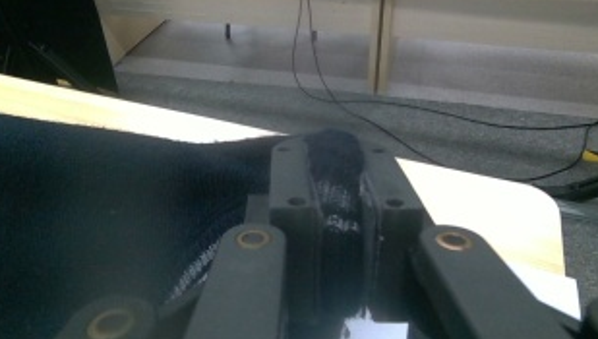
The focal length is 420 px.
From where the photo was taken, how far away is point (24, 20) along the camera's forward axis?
135.7 cm

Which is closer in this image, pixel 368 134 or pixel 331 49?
pixel 368 134

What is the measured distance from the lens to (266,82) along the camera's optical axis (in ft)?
5.482

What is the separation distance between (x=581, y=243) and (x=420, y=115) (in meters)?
0.619

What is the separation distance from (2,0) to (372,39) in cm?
120.1

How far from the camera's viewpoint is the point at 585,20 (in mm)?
1193

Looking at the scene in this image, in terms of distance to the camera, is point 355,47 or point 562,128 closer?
point 562,128

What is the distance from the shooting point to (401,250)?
7.9cm

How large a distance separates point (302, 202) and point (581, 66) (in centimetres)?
192.9

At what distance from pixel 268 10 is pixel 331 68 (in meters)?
0.390

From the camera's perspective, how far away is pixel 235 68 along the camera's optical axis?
1.758 metres

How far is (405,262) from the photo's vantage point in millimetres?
79

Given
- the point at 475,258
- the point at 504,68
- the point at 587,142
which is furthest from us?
the point at 504,68

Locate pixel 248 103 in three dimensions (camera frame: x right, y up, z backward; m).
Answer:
(-0.191, 0.250, -1.577)

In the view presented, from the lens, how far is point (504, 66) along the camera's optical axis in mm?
1655

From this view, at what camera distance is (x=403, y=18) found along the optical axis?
4.396ft

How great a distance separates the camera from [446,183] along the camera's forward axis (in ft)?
1.234

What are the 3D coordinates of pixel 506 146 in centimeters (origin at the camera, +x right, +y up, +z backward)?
(65.6, 7.5, -134.1)

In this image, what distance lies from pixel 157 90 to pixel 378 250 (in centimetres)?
173.6

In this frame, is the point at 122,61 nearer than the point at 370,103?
No

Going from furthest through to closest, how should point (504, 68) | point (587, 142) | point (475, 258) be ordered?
point (504, 68)
point (587, 142)
point (475, 258)

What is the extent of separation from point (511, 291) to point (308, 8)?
4.769 feet

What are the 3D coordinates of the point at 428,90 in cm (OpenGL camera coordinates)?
(48.6, 30.0, -157.6)
